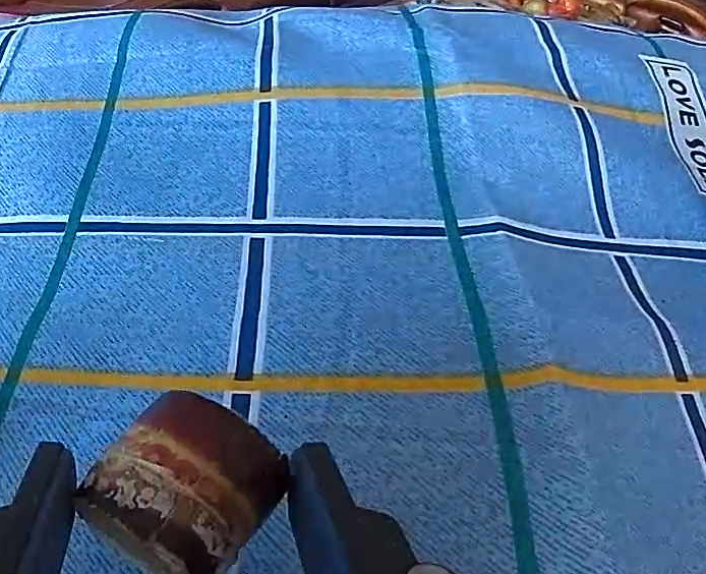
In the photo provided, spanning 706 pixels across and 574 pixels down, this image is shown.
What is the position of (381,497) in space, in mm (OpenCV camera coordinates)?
(10, 55, 161)

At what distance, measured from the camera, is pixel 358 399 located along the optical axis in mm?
188

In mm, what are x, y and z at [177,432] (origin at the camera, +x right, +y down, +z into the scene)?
(-31, 26, 107)

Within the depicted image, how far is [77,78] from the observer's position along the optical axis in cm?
29.1

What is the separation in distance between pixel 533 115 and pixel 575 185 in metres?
0.039

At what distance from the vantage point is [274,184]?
0.265 m

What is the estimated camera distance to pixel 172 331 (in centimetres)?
20.5

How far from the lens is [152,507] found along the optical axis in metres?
0.097

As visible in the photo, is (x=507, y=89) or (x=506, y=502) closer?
(x=506, y=502)

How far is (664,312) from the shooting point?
0.751 ft

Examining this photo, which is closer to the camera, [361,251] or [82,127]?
[361,251]

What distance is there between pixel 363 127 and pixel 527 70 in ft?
0.315

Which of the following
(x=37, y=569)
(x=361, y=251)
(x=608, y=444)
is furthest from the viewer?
(x=361, y=251)

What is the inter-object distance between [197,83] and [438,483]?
0.726 ft

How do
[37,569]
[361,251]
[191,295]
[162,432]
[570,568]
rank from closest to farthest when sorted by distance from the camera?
1. [37,569]
2. [162,432]
3. [570,568]
4. [191,295]
5. [361,251]

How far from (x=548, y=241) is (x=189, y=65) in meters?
0.191

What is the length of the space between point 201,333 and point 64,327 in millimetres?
50

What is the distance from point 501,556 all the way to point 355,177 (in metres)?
0.171

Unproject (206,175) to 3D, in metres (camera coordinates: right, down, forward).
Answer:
(-0.063, -0.049, 0.266)

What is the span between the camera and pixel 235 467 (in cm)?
10.6

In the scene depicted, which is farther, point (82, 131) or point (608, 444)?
point (82, 131)

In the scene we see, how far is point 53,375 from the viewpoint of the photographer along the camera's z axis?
18.6 cm

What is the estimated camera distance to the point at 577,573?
144mm
